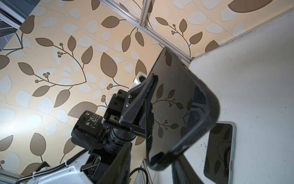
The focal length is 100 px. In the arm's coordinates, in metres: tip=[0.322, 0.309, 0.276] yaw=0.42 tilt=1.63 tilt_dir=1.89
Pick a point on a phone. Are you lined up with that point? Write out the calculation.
Phone: pixel (172, 95)
Going straight down, the gripper lands at: (149, 148)
Offset right in the picture ≈ 0.047 m
Offset up in the picture ≈ 0.015 m
Picture right, in the arm's axes = (cos(yaw), sin(yaw)) = (cos(0.42), sin(0.42)) = (0.913, 0.408)
Picture up, in the arm's axes = (-sin(yaw), cos(yaw)) = (-0.408, 0.913)
Move = offset right * picture right + offset up * picture up = 0.047 * (0.913, 0.408) + 0.015 * (-0.408, 0.913) = (0.037, 0.033) m
Goal = tip + move = (0.322, 0.309) + (0.037, 0.033) = (0.359, 0.342) m
Distance to move = sqrt(0.037^2 + 0.033^2) = 0.050 m
Lined up (within 0.02 m)? 0.050 >= 0.02, so no
